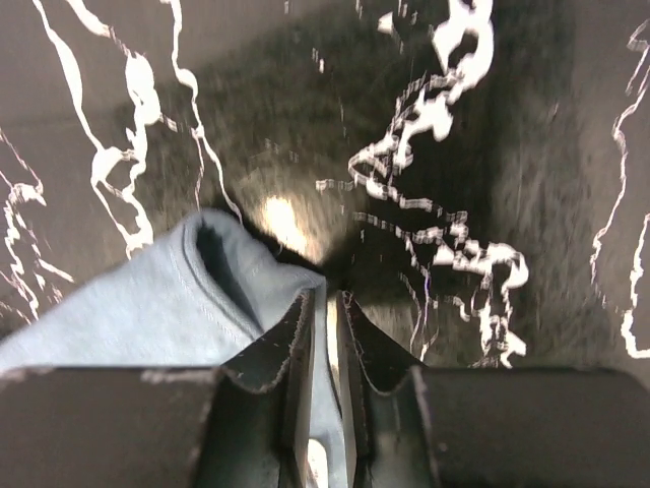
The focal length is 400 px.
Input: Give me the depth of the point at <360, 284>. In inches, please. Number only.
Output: 5.8
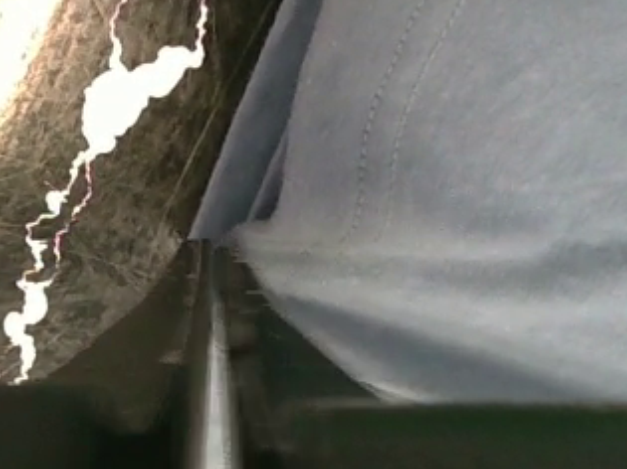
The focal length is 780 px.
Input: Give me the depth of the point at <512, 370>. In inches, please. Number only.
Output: 7.0
